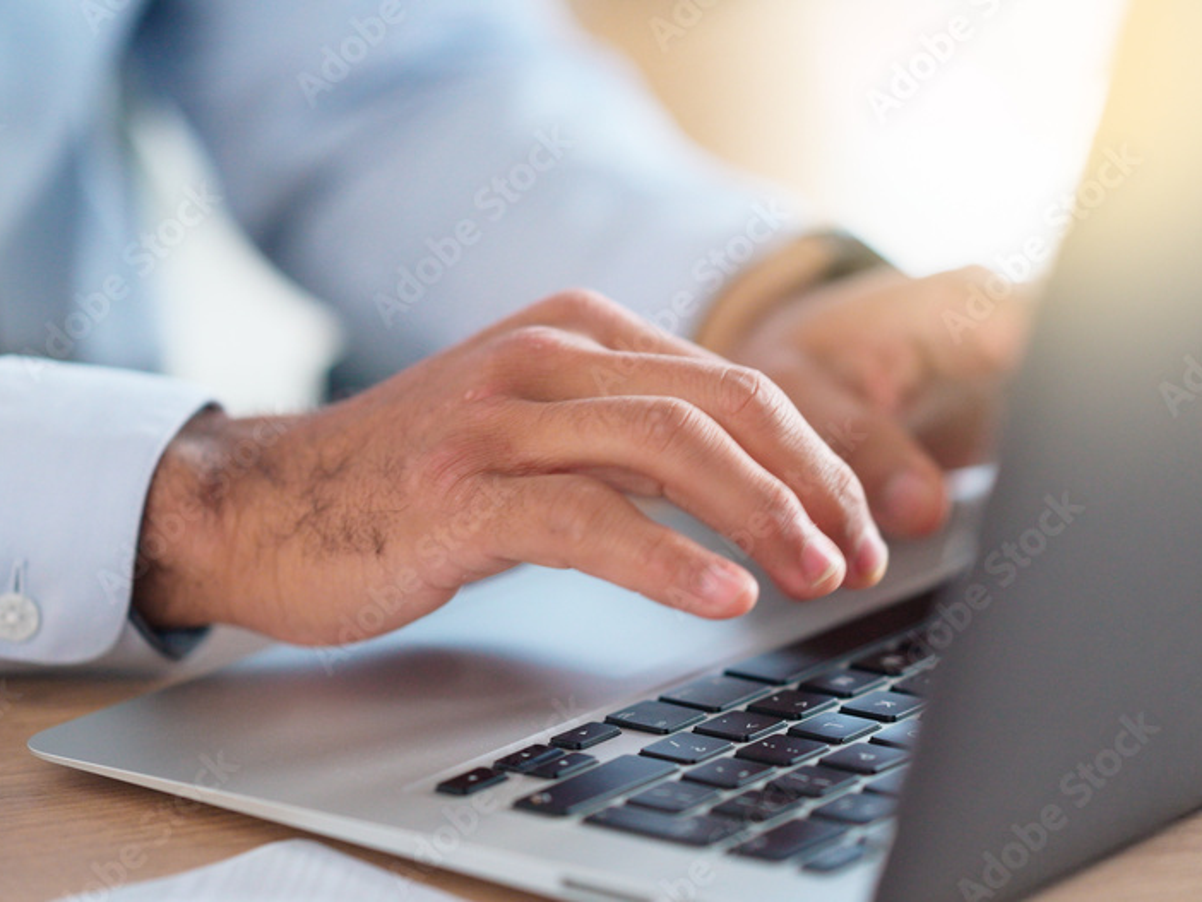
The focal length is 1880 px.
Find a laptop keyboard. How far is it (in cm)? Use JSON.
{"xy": [745, 753], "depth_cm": 38.9}
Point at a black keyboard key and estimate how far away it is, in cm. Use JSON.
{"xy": [833, 644], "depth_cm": 46.8}
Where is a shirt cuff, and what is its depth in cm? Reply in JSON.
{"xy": [36, 512], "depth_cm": 48.8}
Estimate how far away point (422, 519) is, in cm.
46.9
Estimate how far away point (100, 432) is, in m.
0.50
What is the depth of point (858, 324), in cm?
64.2
